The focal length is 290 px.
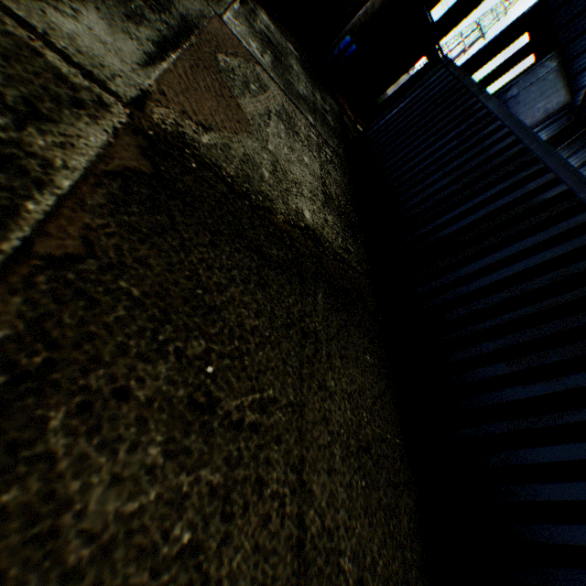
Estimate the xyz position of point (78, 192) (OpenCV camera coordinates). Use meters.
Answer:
(-1.43, -0.67, 1.95)

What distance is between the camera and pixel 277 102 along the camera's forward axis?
5738 mm

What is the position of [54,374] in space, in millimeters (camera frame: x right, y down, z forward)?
(-1179, 405, 1448)

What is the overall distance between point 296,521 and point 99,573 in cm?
123

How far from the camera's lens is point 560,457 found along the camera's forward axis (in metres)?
2.73

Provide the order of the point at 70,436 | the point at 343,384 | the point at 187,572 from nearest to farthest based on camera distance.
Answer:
the point at 70,436 < the point at 187,572 < the point at 343,384

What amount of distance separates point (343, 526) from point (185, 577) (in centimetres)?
136

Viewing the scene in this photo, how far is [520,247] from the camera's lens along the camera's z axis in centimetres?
390

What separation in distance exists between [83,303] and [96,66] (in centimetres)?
231

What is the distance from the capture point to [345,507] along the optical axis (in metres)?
2.45

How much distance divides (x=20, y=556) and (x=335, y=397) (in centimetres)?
238

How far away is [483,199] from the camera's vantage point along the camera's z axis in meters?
4.67

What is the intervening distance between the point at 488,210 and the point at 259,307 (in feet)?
13.2

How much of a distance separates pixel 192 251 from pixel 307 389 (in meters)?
1.61

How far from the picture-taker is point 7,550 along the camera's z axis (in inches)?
44.1

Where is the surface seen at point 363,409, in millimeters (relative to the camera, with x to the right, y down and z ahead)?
(791, 1302, 3268)

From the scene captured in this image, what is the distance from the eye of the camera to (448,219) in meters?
4.98

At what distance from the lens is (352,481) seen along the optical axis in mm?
2646

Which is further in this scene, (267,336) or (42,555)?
(267,336)

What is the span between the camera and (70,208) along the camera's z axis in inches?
73.4

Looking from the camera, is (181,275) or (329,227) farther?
(329,227)

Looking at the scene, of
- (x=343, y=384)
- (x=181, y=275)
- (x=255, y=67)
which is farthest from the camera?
(x=255, y=67)

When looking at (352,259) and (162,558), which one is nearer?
(162,558)
